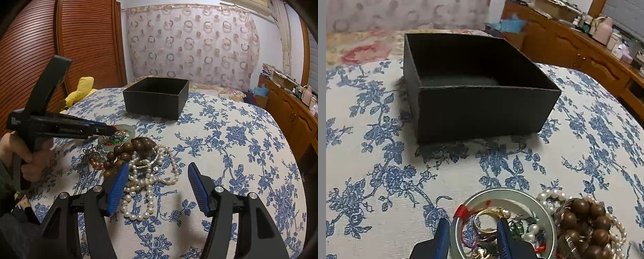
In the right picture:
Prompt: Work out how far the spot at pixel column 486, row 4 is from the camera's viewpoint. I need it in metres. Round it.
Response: approximately 1.92 m

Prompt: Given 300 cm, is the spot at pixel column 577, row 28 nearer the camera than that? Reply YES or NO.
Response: YES

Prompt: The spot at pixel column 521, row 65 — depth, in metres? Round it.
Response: approximately 0.24 m

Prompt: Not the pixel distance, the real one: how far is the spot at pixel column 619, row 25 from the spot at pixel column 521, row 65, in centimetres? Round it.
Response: approximately 187 cm

